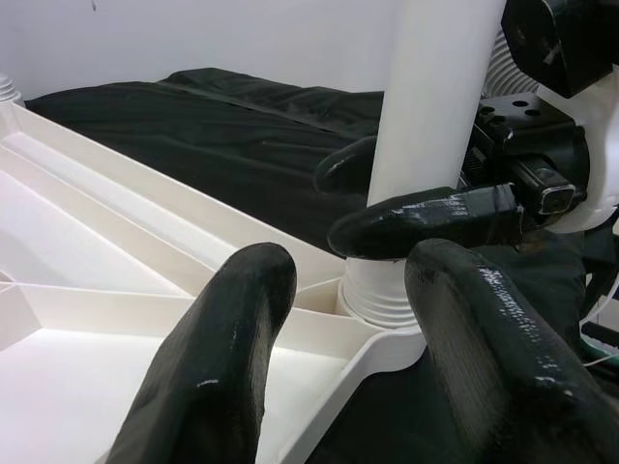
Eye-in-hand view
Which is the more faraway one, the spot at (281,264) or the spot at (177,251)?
the spot at (177,251)

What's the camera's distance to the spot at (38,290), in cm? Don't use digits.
twenty-one centimetres

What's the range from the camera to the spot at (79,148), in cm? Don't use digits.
thirty-six centimetres

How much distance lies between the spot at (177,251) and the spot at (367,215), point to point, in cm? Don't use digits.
fourteen centimetres

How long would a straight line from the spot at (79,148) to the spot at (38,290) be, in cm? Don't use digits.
twenty centimetres

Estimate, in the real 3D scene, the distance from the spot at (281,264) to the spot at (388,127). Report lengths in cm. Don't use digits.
ten centimetres

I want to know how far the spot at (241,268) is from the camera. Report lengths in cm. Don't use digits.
eight centimetres

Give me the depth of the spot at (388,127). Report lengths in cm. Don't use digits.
seventeen centimetres

